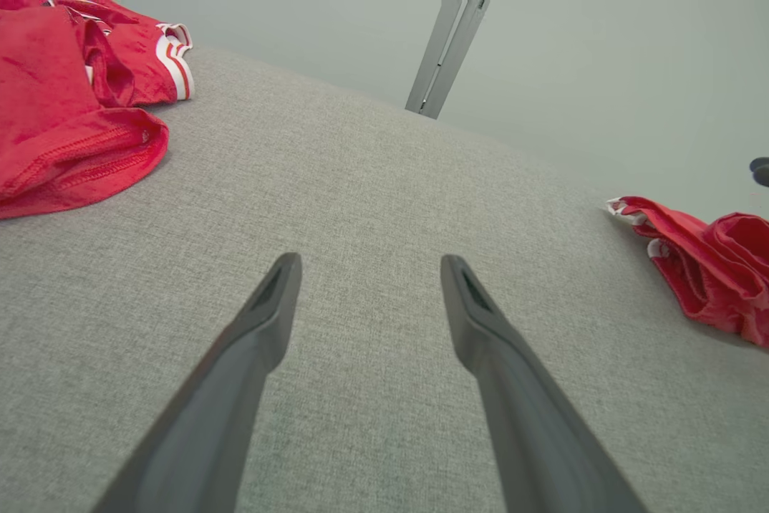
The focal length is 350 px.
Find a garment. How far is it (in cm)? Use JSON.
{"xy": [725, 279], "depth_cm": 23.0}
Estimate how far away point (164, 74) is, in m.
0.26
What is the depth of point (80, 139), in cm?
18.3
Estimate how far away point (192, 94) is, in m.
0.28
